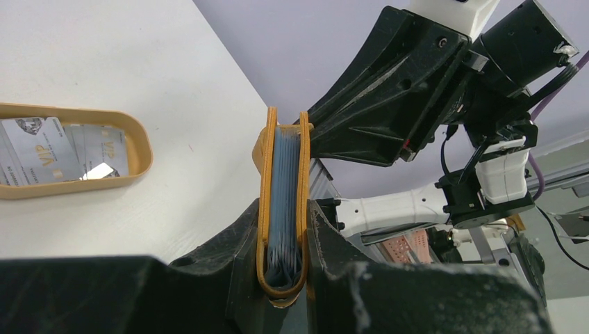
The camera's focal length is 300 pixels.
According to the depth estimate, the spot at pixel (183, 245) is forty-seven centimetres from the camera.
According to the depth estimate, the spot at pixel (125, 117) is forty-four centimetres from the camera.
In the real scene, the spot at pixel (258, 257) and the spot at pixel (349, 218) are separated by forty-nine centimetres, point to point.
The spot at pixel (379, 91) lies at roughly twenty centimetres from the camera.
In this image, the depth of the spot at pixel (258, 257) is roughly eight centimetres.
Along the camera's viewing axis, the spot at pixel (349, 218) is fifty-five centimetres out.
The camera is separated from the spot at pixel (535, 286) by fifty-eight centimetres.
